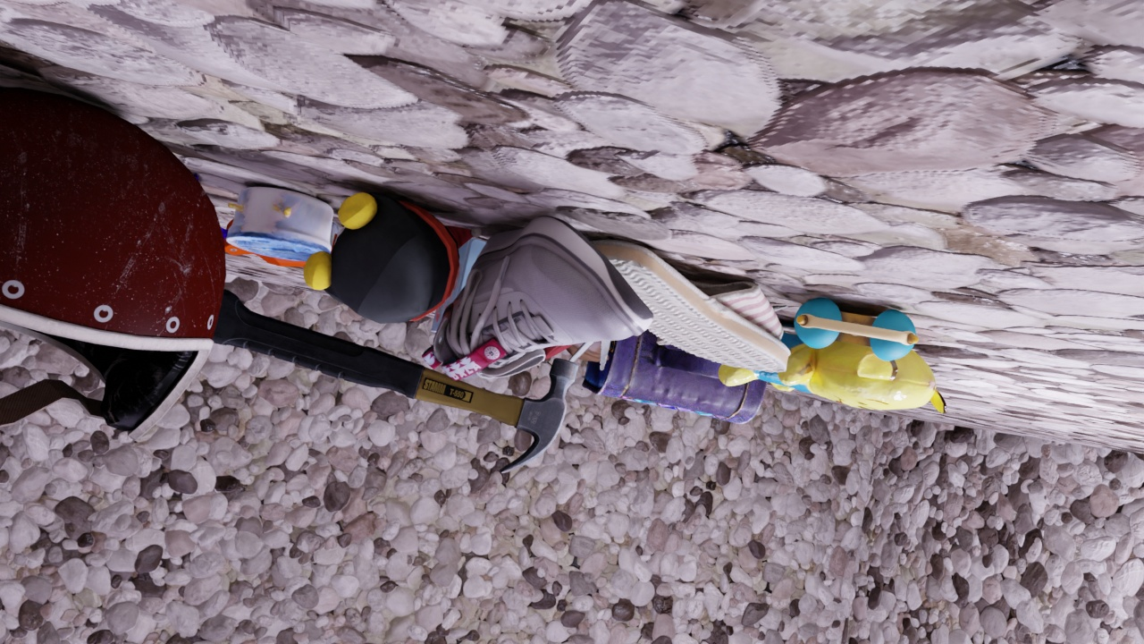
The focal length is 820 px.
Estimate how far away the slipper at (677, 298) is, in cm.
71.8
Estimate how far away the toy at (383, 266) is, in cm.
65.2
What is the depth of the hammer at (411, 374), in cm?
75.1
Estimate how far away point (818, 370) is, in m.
0.857
